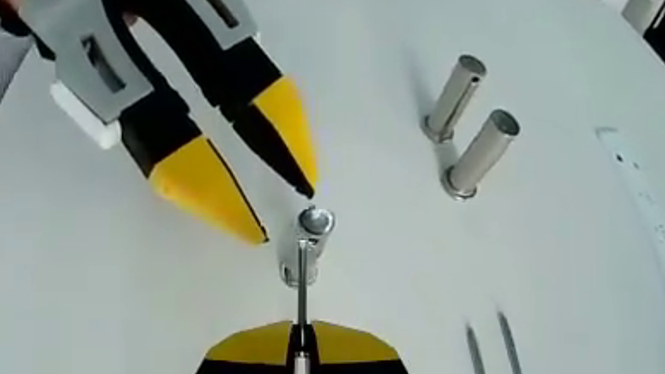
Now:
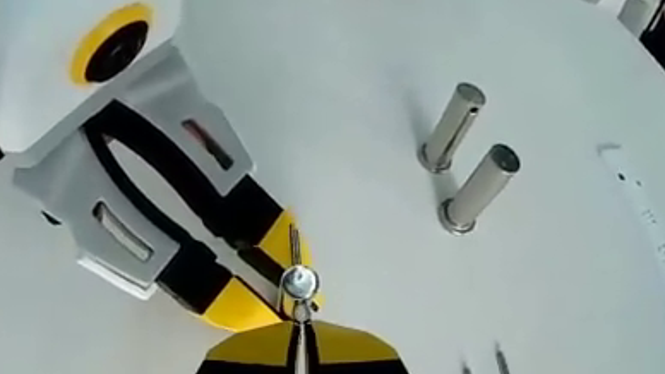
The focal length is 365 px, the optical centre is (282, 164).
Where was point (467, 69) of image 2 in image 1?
[469, 45]
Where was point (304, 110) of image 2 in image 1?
[311, 80]
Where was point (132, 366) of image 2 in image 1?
[141, 320]
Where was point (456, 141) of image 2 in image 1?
[458, 112]
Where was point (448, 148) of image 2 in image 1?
[450, 118]
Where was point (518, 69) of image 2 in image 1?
[519, 52]
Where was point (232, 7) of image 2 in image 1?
out of view
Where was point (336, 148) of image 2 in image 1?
[343, 115]
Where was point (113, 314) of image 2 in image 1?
[123, 269]
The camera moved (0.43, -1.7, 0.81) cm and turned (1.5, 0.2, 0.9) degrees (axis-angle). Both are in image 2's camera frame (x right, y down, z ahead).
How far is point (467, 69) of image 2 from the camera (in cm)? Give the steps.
Match in image 1: (469, 45)
Lens distortion: too large to triangulate
Estimated depth ≈ 31.6 cm
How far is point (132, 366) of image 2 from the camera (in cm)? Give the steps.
Match in image 1: (141, 320)
Lens distortion: too large to triangulate
Estimated depth ≈ 14.9 cm
